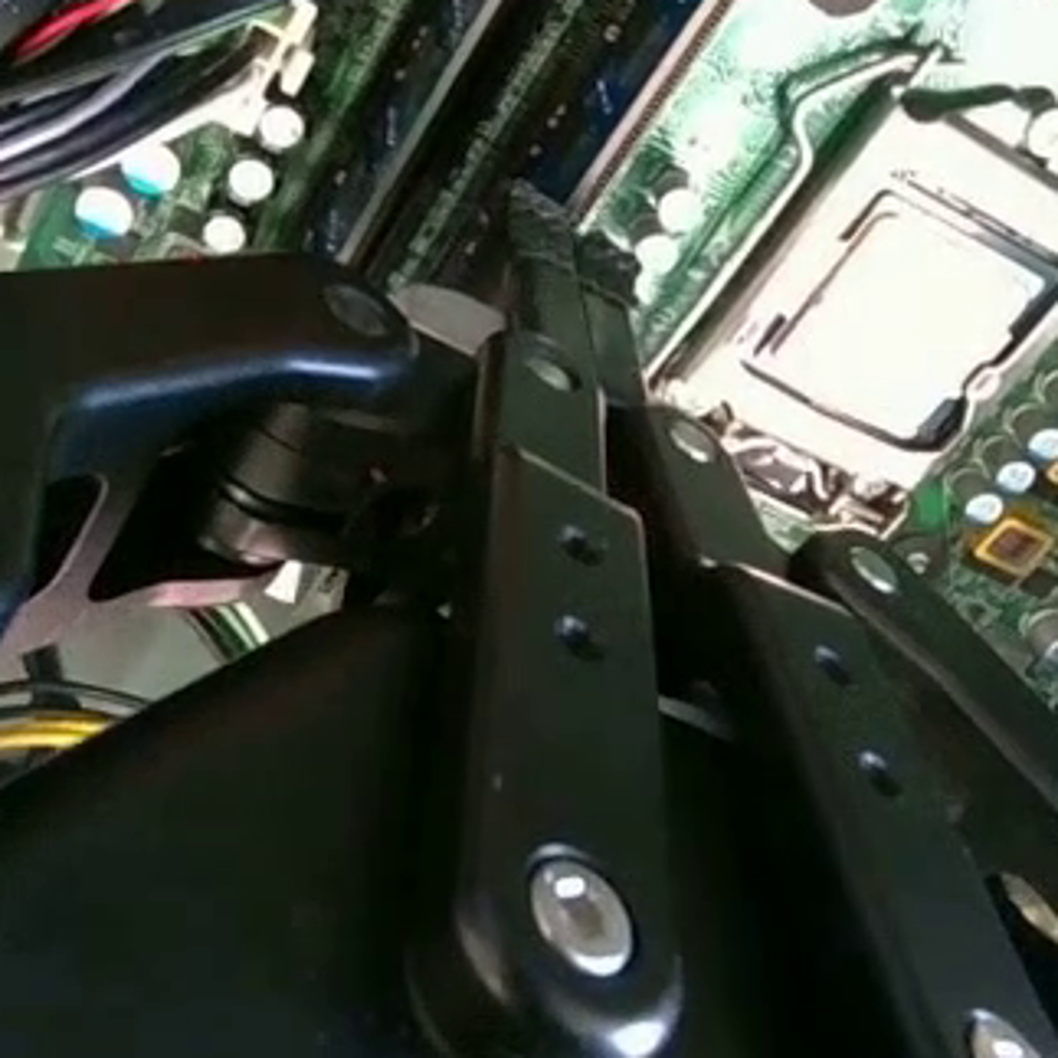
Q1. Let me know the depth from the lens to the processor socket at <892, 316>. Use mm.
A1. 191 millimetres

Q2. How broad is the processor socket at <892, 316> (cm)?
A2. 5 centimetres

